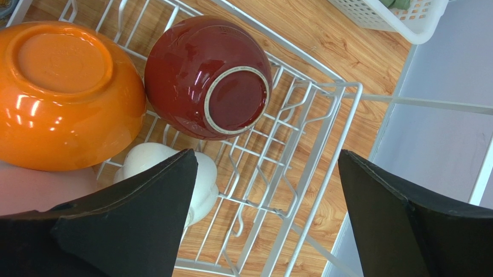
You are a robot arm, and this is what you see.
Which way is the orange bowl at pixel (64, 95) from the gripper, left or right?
Left
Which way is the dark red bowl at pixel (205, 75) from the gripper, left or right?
Left
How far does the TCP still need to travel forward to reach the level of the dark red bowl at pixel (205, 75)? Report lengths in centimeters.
8 cm
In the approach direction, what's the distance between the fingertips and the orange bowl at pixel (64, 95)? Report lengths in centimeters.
4 cm
